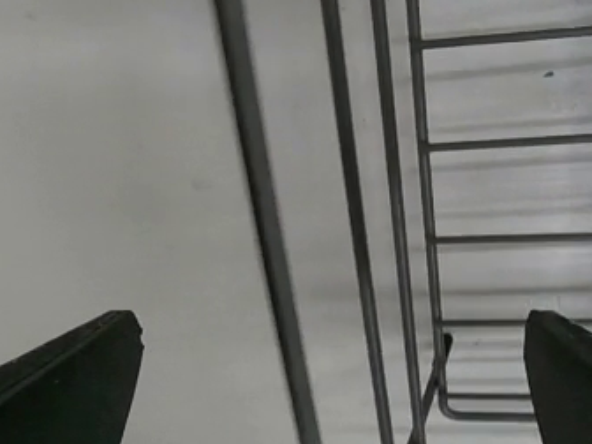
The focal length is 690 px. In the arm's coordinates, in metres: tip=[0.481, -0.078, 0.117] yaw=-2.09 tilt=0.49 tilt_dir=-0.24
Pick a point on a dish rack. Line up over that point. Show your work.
Dish rack: at (432, 393)
Where the gripper would land: (376, 184)
Offset right in the picture ≈ 0.022 m
Offset up in the picture ≈ -0.087 m
Picture right, in the arm's axes = (cos(yaw), sin(yaw)) = (cos(-2.09), sin(-2.09)) = (-0.496, -0.868)
Picture up, in the arm's axes = (-sin(yaw), cos(yaw)) = (0.868, -0.496)
Move = offset right · picture right + offset up · picture up = 0.022 · (-0.496, -0.868) + (-0.087) · (0.868, -0.496) = (-0.086, 0.024) m
Target = tip + move = (0.481, -0.078) + (-0.086, 0.024) = (0.395, -0.054) m
Length of the move = √((-0.086)² + 0.024²) = 0.089 m
Lined up already (within 0.02 m)? 0.089 ≥ 0.02, so no
